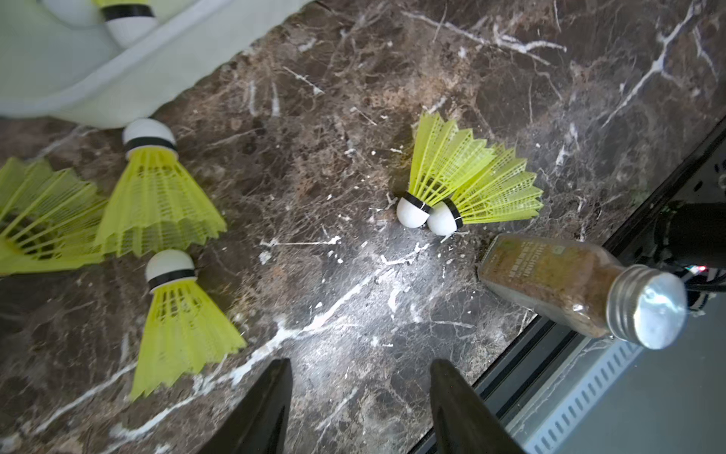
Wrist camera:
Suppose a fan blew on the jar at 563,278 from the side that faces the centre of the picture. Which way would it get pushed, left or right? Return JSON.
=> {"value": "right"}
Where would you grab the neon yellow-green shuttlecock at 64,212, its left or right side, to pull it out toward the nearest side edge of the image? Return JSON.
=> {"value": "left"}
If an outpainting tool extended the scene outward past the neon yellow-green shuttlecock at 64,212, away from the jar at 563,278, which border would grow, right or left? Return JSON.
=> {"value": "left"}
